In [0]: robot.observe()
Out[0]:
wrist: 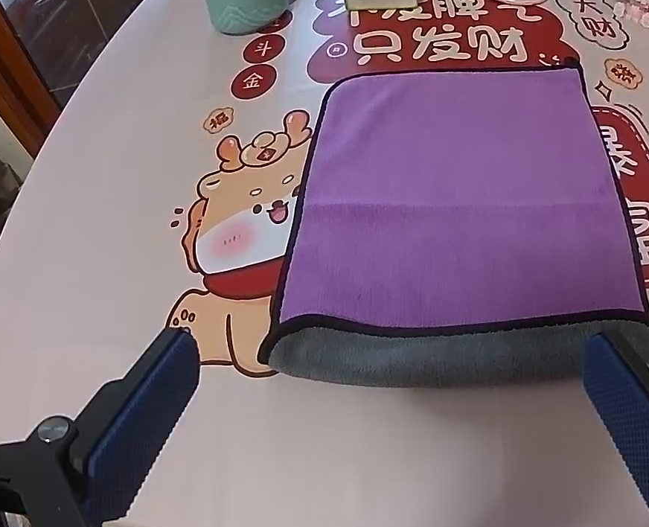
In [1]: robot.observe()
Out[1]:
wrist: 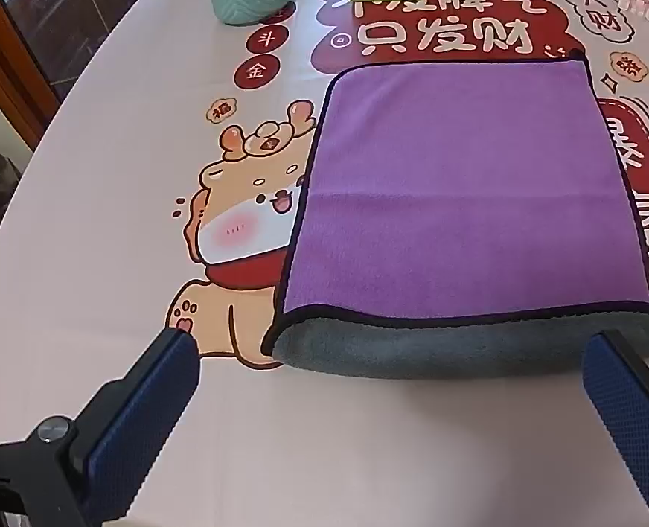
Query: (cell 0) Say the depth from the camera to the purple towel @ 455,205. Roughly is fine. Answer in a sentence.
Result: I'd estimate 37cm.
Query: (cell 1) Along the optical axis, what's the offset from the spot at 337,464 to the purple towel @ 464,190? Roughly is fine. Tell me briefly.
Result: Something like 8cm.
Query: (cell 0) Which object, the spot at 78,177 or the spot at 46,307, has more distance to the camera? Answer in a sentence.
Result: The spot at 78,177 is further.
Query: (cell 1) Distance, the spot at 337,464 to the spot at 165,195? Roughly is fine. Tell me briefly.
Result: Just about 29cm.
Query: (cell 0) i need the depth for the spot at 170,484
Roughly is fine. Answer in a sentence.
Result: I'd estimate 31cm.
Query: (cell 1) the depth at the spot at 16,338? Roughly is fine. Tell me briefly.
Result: Around 38cm.
